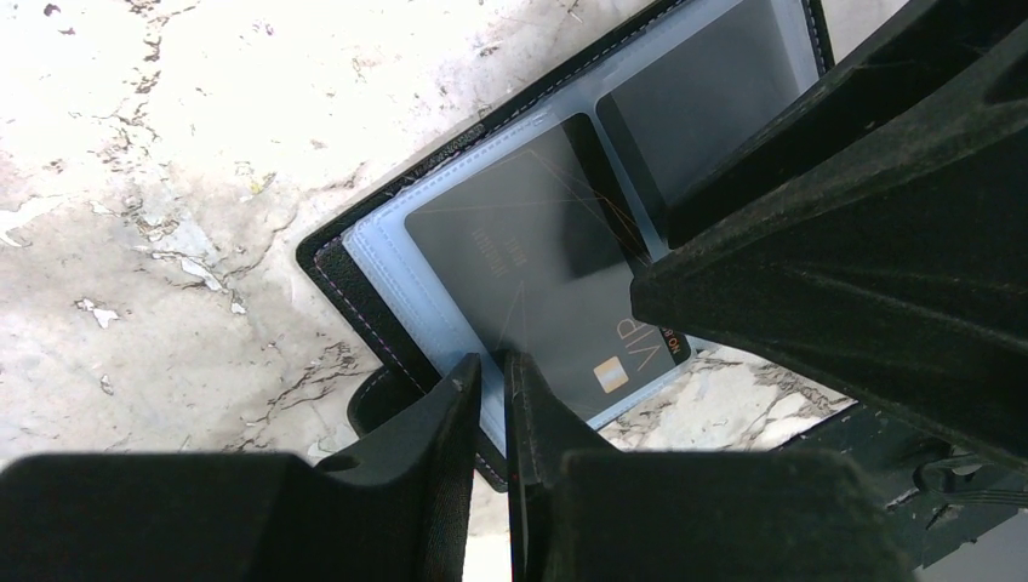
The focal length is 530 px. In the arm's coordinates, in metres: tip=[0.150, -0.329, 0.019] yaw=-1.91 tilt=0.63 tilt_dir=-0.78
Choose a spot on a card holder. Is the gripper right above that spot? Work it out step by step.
Card holder: at (398, 384)
Where the gripper would land: (484, 349)
Error right in the picture ≈ -0.026 m
Error up in the picture ≈ -0.006 m
Picture right, in the arm's axes = (cos(yaw), sin(yaw)) = (cos(-1.91), sin(-1.91)) = (-0.333, -0.943)
Picture up, in the arm's axes = (-sin(yaw), cos(yaw)) = (0.943, -0.333)
Move = error right * picture right + error up * picture up = -0.026 * (-0.333, -0.943) + (-0.006) * (0.943, -0.333) = (0.003, 0.027) m
Target = tip + move = (0.150, -0.329) + (0.003, 0.027) = (0.153, -0.302) m
Length of the move = sqrt(0.003^2 + 0.027^2) = 0.027 m
Lined up (within 0.02 m)? 0.027 >= 0.02, so no
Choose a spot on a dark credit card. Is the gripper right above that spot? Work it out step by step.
Dark credit card: at (526, 237)
Where the gripper would land: (484, 349)
Error right in the picture ≈ 0.010 m
Error up in the picture ≈ 0.035 m
Picture right, in the arm's axes = (cos(yaw), sin(yaw)) = (cos(-1.91), sin(-1.91)) = (-0.333, -0.943)
Picture up, in the arm's axes = (-sin(yaw), cos(yaw)) = (0.943, -0.333)
Move = error right * picture right + error up * picture up = 0.010 * (-0.333, -0.943) + 0.035 * (0.943, -0.333) = (0.030, -0.021) m
Target = tip + move = (0.150, -0.329) + (0.030, -0.021) = (0.180, -0.350) m
Length of the move = sqrt(0.030^2 + (-0.021)^2) = 0.037 m
Lined up (within 0.02 m)? 0.037 >= 0.02, so no
